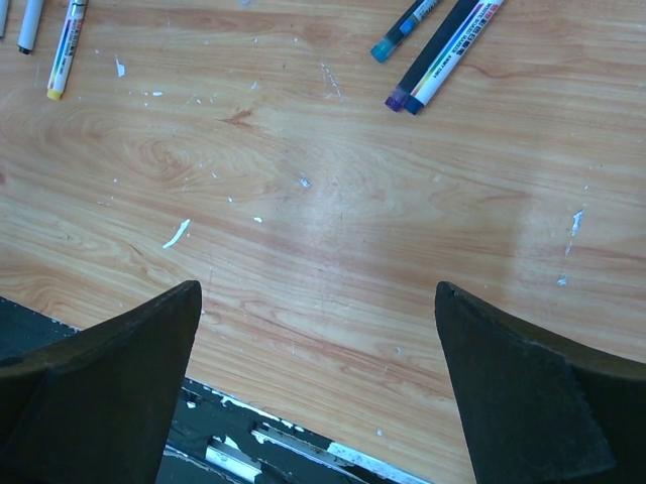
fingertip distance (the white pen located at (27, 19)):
351 mm
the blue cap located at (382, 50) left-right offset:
right: 42 mm
